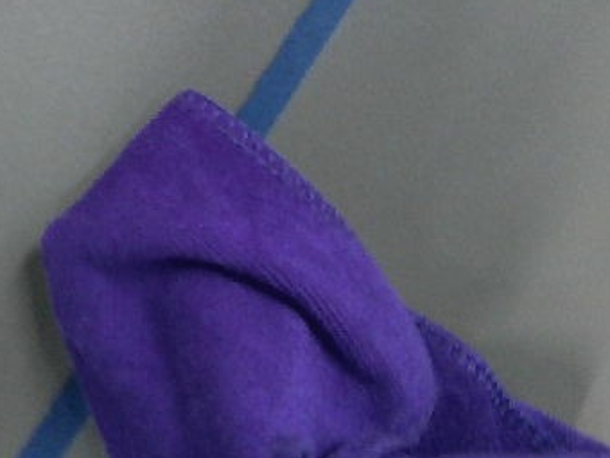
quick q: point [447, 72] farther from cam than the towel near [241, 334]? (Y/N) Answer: Y.
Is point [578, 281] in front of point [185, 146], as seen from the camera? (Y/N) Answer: N.
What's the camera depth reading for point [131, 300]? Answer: Around 19.3cm.
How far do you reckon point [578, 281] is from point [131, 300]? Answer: Around 12.7cm.
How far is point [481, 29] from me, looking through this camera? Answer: Around 22.6cm.
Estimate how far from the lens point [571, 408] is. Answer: Around 24.9cm.
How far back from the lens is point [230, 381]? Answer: Around 18.3cm.
